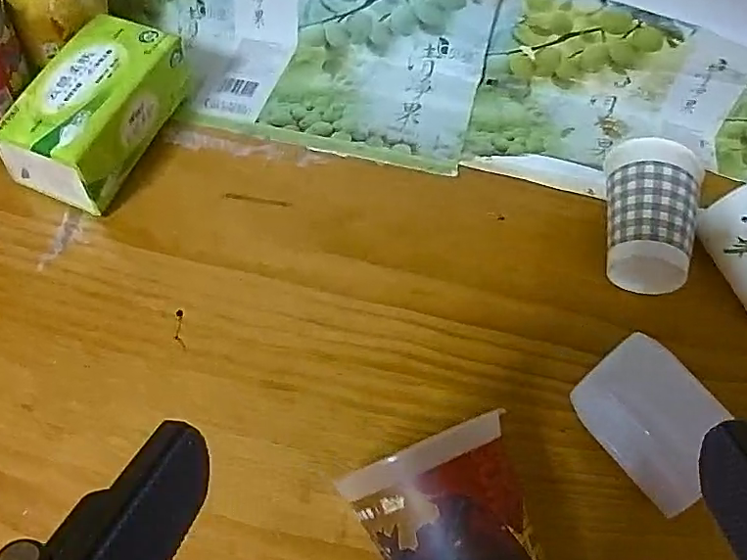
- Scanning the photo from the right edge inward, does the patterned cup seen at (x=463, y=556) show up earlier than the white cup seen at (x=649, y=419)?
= no
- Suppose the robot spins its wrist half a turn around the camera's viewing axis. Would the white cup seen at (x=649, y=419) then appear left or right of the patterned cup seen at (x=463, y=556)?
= left
